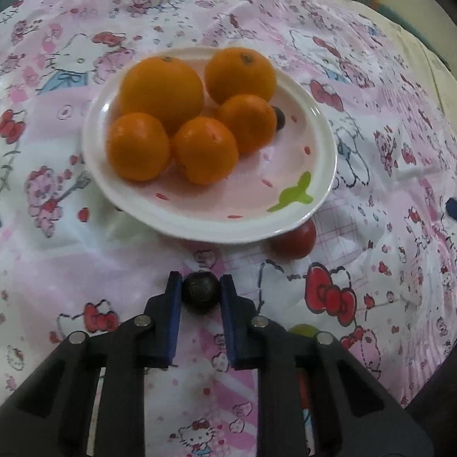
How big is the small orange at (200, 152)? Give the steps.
Physical size: about 3.8 cm
Endpoints: (178, 165), (232, 135)
Apparent size = sqrt((232 - 178)^2 + (165 - 135)^2) = 62 px
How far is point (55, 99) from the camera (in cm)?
13.9
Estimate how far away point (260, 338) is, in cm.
6.9
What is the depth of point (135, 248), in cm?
13.1
